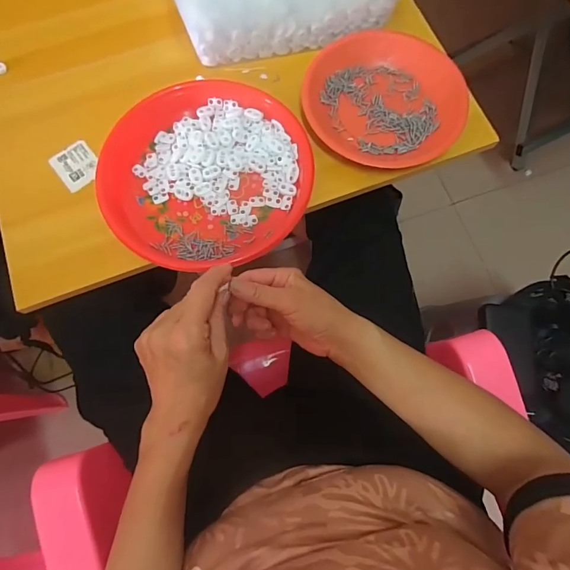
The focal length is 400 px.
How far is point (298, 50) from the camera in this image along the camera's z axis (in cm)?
52.1

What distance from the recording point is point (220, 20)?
464 millimetres

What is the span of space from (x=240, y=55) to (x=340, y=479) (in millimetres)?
503

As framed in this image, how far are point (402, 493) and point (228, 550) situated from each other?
15.0 cm

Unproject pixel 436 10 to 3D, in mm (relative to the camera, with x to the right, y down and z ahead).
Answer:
(493, -889, 1291)

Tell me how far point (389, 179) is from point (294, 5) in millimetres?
249

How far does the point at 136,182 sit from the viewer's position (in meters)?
0.473

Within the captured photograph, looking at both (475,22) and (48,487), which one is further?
(475,22)

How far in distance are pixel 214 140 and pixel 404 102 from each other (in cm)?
24.1

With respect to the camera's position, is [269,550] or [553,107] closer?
[269,550]

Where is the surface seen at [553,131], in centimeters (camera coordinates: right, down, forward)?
(70.3, -40.1, 104.3)

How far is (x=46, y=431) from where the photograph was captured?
84.8cm

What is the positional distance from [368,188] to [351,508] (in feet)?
1.095

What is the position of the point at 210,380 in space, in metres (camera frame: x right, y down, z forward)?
(-0.061, 0.078, 0.326)

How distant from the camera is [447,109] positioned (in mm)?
487

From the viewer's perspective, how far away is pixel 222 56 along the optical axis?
1.660ft

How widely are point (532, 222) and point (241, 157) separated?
921mm

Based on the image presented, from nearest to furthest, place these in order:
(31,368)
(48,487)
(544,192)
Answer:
1. (48,487)
2. (31,368)
3. (544,192)

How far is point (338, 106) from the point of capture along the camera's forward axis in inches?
19.65

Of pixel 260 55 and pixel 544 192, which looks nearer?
pixel 260 55

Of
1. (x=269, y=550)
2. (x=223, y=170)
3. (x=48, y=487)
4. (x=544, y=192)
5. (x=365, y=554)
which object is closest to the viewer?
(x=365, y=554)

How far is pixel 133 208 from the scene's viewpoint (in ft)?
1.506

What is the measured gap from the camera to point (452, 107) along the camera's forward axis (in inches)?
19.05
